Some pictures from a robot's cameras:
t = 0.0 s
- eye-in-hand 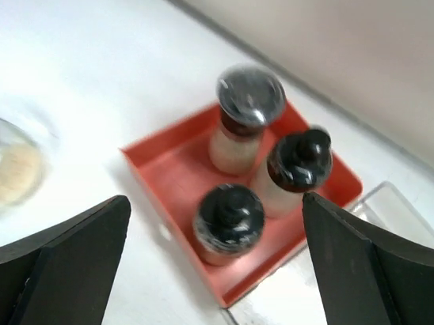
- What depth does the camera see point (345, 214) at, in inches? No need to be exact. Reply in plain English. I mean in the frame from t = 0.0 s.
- Along the camera's viewing axis, point (345, 214) is 4 inches out.
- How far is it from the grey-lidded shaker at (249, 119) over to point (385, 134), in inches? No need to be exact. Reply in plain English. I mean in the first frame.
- Measured in 3D, the distance from the grey-lidded shaker at (249, 119) to point (385, 134) is 11 inches.
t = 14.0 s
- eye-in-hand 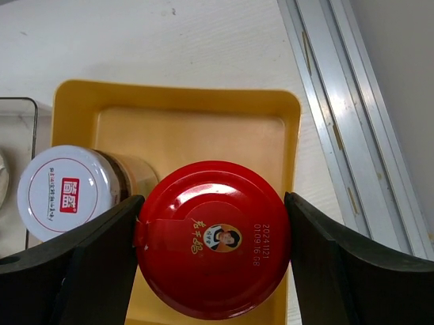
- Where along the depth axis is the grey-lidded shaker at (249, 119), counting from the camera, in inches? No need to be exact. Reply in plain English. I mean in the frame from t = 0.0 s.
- The grey-lidded shaker at (249, 119) is at a depth of 11 inches.
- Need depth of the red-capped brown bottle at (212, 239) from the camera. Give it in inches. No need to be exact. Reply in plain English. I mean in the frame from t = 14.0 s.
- The red-capped brown bottle at (212, 239) is at a depth of 5 inches.
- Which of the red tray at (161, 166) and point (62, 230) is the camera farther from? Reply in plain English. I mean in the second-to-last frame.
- Of the red tray at (161, 166) and point (62, 230), the more distant from the viewpoint is the red tray at (161, 166).
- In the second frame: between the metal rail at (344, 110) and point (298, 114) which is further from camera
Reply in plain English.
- When the metal rail at (344, 110) and point (298, 114) are compared by camera distance, the farther is the metal rail at (344, 110).
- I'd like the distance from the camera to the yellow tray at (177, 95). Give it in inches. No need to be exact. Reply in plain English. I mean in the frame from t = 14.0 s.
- The range from the camera to the yellow tray at (177, 95) is 10 inches.
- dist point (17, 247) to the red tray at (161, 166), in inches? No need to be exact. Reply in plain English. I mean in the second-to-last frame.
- The red tray at (161, 166) lies at a distance from point (17, 247) of about 12 inches.
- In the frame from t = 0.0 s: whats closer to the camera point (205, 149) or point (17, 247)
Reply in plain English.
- Weighing point (205, 149) against point (17, 247) for camera distance, the nearer is point (17, 247).
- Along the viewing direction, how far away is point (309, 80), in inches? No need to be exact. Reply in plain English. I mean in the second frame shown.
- The estimated depth of point (309, 80) from the camera is 11 inches.
